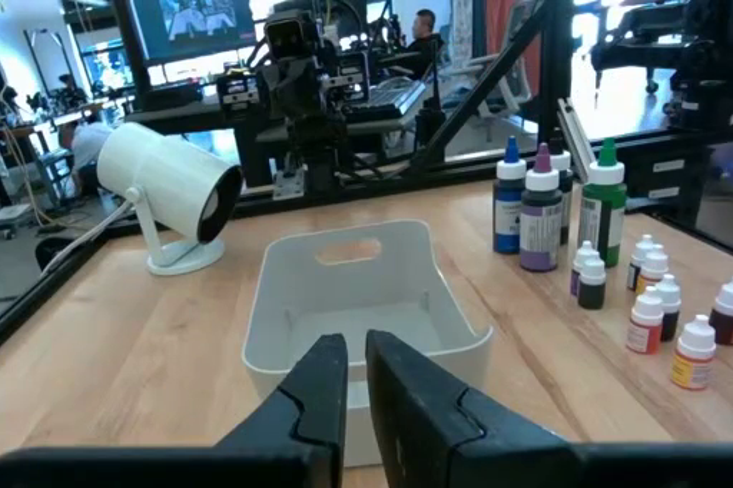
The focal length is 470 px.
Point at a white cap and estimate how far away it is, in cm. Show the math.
Location: (696, 338)
Opposite edges: (696, 315), (696, 358)
Apparent size = 358 - 315 = 43 px
True size ≈ 2.6 cm
Depth = focal length * true size / apparent size = 470 * 2.6 / 43 = 28.4 cm
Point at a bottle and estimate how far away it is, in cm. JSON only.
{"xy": [604, 198], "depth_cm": 40.3}
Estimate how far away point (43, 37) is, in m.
3.620
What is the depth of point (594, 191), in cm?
40.6
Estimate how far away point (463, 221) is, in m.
0.594
